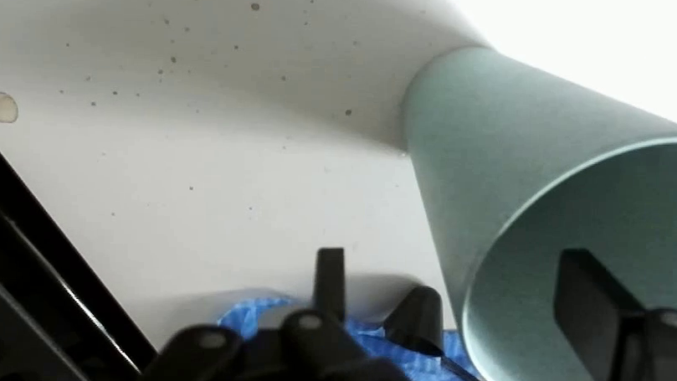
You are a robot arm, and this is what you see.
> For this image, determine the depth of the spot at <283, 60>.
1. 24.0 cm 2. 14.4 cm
1. 24.0 cm
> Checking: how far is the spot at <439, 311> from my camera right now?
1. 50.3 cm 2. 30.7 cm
2. 30.7 cm
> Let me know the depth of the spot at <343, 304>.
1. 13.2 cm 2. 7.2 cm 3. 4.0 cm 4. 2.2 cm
1. 13.2 cm
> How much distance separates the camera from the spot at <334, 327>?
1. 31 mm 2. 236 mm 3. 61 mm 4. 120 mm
4. 120 mm
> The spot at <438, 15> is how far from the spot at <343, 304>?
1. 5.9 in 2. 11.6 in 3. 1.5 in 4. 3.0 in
1. 5.9 in
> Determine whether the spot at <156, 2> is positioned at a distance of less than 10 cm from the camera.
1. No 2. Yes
1. No
